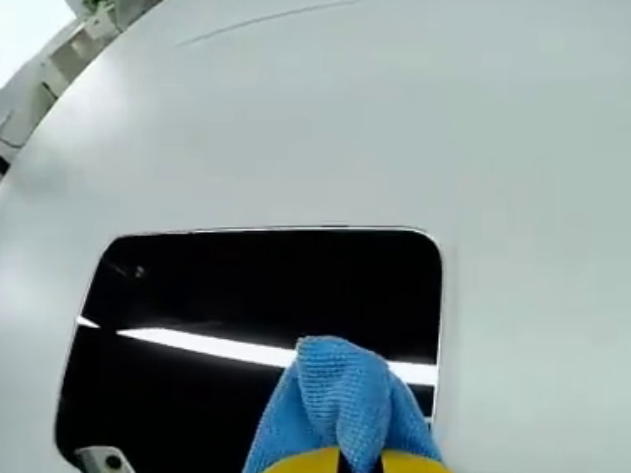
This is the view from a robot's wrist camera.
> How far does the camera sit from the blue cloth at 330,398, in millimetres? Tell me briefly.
In camera coordinates, the blue cloth at 330,398 has a depth of 97 mm.
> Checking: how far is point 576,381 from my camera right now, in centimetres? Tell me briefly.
The z-distance from the camera to point 576,381 is 10.8 cm.
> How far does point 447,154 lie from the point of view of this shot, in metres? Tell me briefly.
Point 447,154 has a depth from the camera of 0.191 m.
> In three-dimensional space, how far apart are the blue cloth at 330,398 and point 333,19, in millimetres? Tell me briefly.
The estimated distance from point 333,19 to the blue cloth at 330,398 is 396 mm.
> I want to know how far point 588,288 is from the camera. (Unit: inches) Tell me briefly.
The distance between the lens and point 588,288 is 5.0 in.
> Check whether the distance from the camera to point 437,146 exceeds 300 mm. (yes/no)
no
